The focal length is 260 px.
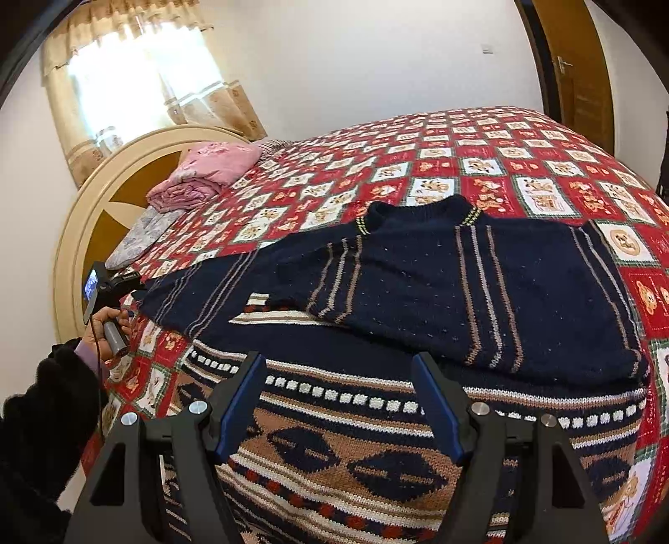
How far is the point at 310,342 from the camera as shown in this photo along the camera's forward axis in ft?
0.775

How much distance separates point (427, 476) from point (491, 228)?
246 millimetres

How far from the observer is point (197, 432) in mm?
61

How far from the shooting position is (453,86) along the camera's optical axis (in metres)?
1.406

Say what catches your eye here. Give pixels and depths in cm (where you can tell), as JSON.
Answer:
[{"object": "quilt", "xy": [481, 138], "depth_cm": 53.1}, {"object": "headboard", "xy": [80, 234]}]

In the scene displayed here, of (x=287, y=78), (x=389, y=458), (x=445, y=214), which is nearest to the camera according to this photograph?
(x=389, y=458)

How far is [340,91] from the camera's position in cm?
163.5

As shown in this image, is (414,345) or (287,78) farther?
(287,78)

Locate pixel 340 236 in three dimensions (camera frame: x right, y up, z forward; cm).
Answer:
(0.4, 6.8, 33.5)

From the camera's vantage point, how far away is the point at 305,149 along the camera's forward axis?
1093mm

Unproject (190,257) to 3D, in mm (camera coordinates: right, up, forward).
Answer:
(-356, 74, 551)

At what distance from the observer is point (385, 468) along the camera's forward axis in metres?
0.143

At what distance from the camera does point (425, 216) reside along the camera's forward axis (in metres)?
0.301

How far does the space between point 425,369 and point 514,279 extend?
0.550 feet

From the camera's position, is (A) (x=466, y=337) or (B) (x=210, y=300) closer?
(A) (x=466, y=337)

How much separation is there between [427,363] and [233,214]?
28.30 inches

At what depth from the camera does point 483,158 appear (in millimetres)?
424

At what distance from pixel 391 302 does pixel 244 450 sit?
192mm
